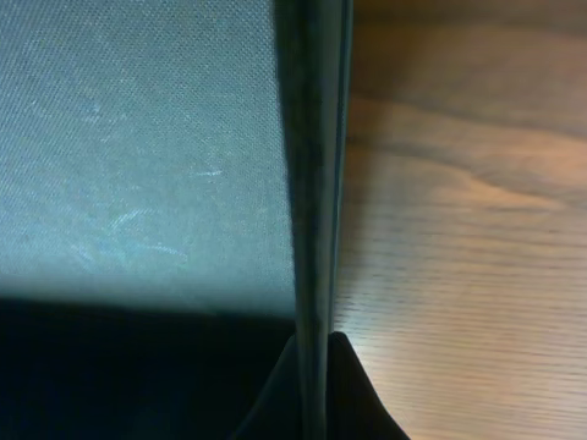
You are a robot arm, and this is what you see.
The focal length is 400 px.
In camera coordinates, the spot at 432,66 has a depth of 0.102 metres.
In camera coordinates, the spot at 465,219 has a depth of 0.130 metres.
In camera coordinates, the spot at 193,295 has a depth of 0.160 metres.
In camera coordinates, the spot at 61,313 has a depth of 0.177 metres.
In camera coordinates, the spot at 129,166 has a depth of 0.128 metres.
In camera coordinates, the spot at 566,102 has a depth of 0.103 metres.
